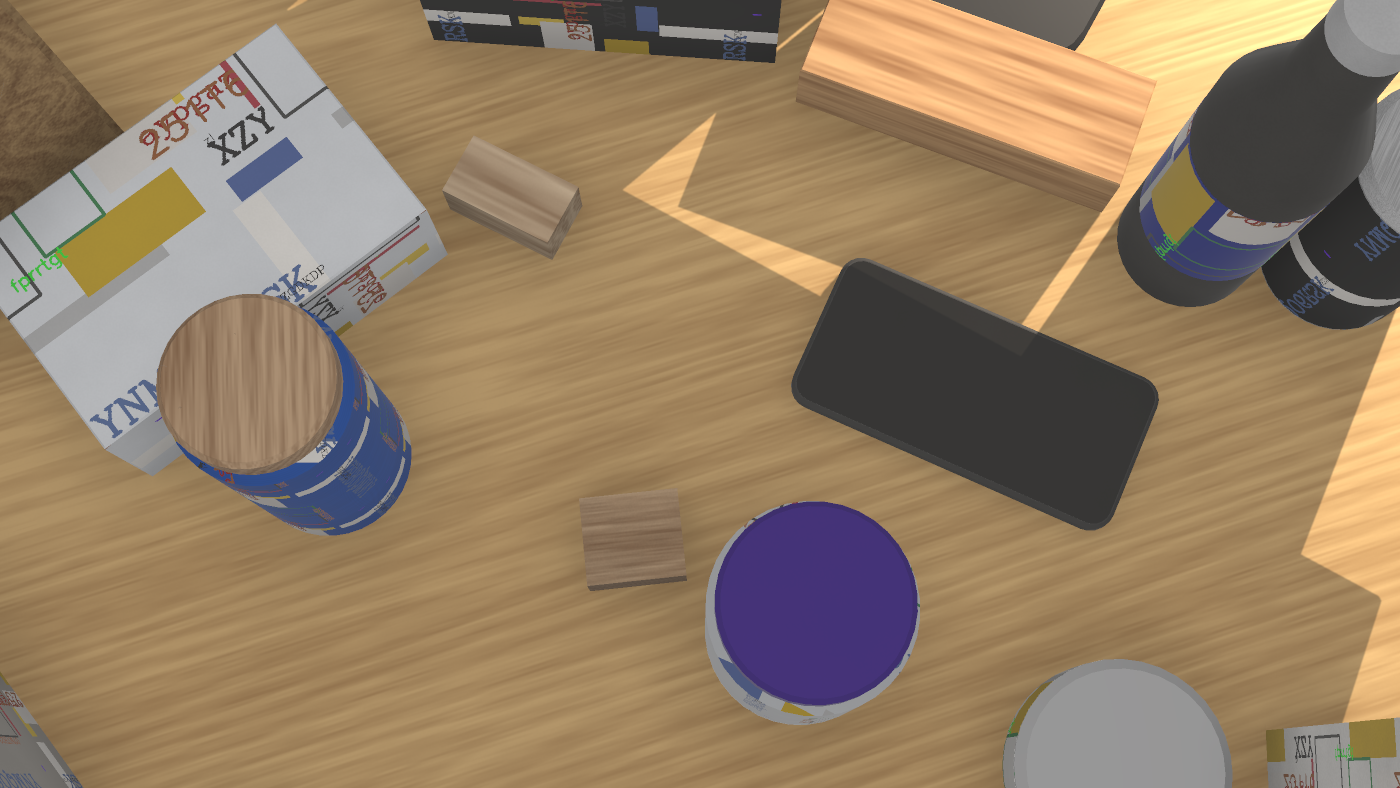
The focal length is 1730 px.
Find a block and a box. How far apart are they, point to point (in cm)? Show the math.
Block: at (512, 197), depth ≈ 73.2 cm
Box: at (205, 234), depth ≈ 69.0 cm
Offset across the image ≈ 11.9 cm
Depth offset = 73.2 − 69.0 = 4.2 cm
Distance = √(offset across the image² + depth offset²) = √(11.9² + 4.2²) = 12.6 cm
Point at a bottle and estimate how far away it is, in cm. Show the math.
Location: (1261, 156)
Edge pixels: (1213, 87), (1329, 203)
Size in the image = √((1329 − 1213)² + (203 − 87)²) = 164 px
True size ≈ 5.8 cm
Depth = focal length × true size ÷ size in the image = 1730 × 5.8 ÷ 164 = 61.2 cm
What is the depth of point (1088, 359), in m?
0.734
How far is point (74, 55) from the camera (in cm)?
77.3
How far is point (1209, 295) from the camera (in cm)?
73.1
